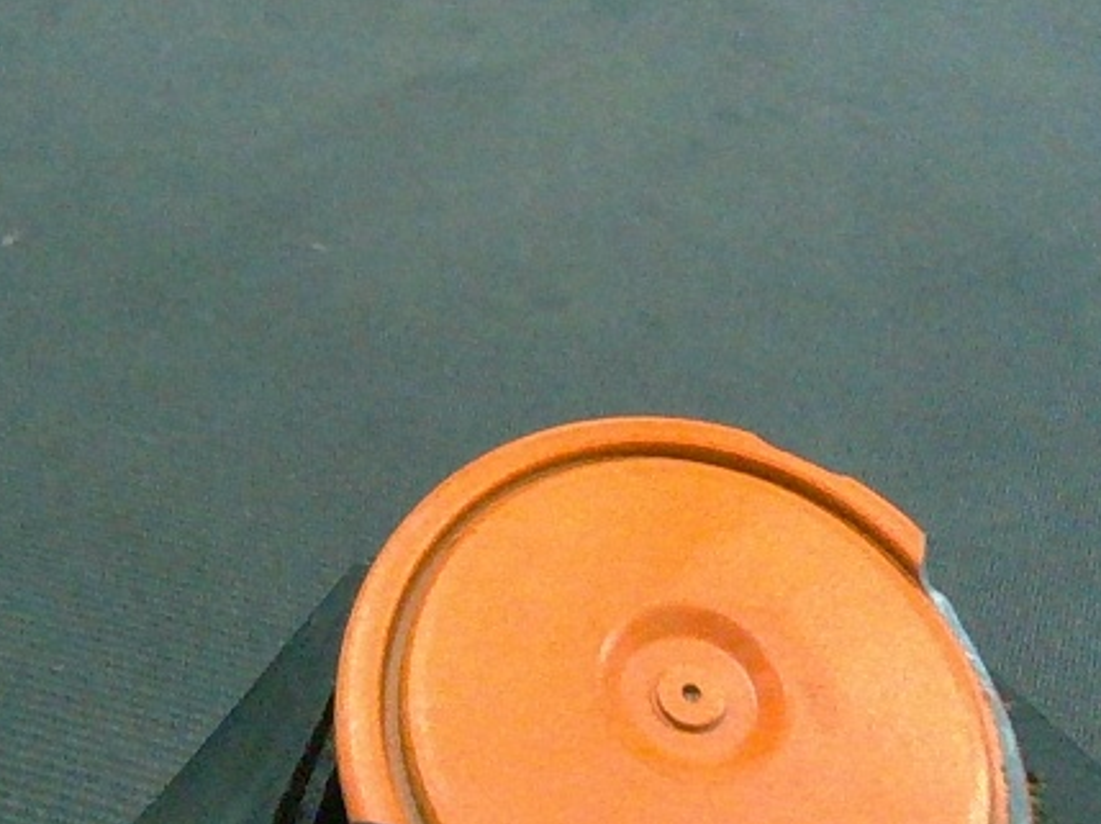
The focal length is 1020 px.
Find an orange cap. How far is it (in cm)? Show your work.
Pixel: (665, 709)
Edge pixels: (340, 691), (986, 691)
Apparent span = 986 − 340 = 646 px
Real span ≈ 4.4 cm
Distance from the camera = focal length × real span / apparent span = 1020 × 4.4 / 646 = 6.9 cm
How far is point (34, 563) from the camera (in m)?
0.24
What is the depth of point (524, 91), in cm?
46.8
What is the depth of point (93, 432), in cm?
27.9
